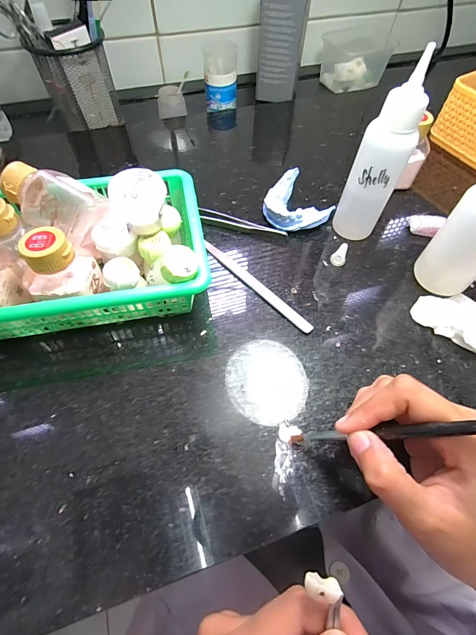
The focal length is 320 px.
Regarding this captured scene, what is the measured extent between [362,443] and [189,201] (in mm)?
213

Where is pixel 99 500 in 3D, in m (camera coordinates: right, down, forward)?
(-0.086, 0.114, 0.201)

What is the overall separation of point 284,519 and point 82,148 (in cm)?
50.3

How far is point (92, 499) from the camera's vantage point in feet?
0.662

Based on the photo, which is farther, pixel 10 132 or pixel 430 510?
pixel 10 132

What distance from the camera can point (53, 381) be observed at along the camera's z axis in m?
0.238

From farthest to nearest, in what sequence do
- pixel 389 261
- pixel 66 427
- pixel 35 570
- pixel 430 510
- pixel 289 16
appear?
pixel 289 16, pixel 389 261, pixel 66 427, pixel 35 570, pixel 430 510

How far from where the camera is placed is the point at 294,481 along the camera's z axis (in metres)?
0.209

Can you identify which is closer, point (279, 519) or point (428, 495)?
point (428, 495)

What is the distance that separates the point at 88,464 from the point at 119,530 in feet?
0.147

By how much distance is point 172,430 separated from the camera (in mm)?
224

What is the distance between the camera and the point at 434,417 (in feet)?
0.522

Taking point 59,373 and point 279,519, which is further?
point 59,373

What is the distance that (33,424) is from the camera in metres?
0.224

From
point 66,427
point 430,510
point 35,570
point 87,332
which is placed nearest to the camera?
point 430,510

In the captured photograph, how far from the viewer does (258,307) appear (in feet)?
0.907

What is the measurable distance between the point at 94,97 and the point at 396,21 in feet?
1.667

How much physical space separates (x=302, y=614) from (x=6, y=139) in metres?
0.565

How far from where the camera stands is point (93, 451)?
21.6 cm

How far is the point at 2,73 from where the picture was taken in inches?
16.53

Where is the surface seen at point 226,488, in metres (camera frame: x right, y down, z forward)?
(-0.007, 0.109, 0.206)

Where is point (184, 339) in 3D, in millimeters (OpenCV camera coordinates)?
(-43, 18, 261)

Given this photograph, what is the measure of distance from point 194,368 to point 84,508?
11.1 centimetres
